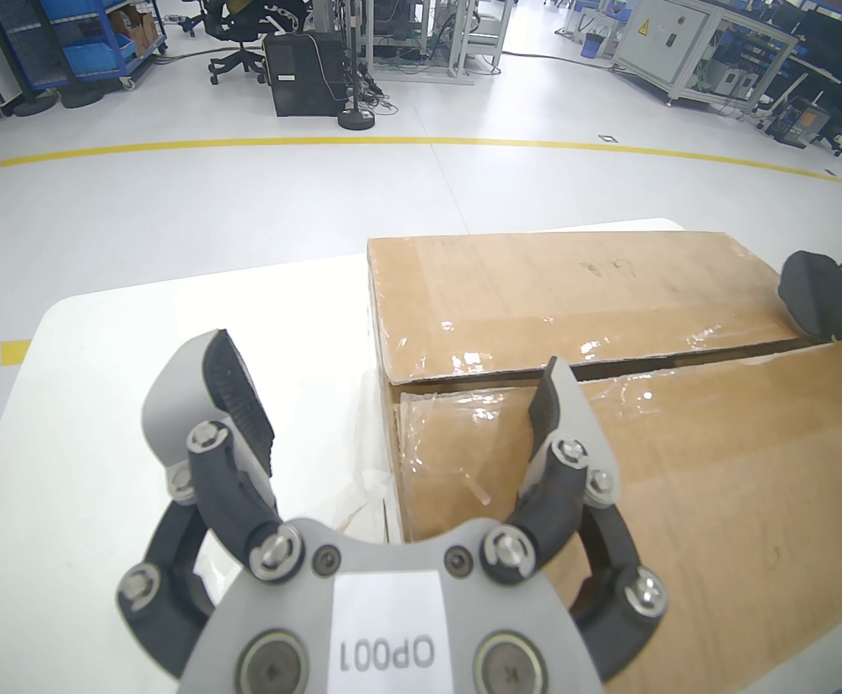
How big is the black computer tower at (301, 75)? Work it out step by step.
Actual size ≈ 49.1 cm
Endpoints: (268, 78), (343, 72)
Apparent size = √((343 - 268)² + (78 - 72)²) = 75 px
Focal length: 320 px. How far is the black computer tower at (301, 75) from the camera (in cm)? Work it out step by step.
Depth = focal length · actual size / apparent size = 320 · 49.1 / 75 = 209.5 cm
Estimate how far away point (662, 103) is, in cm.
301.7
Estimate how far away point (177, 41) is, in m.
3.11
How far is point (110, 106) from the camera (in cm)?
215.9
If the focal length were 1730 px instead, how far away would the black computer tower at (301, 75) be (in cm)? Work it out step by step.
Depth = focal length · actual size / apparent size = 1730 · 49.1 / 75 = 1132.6 cm
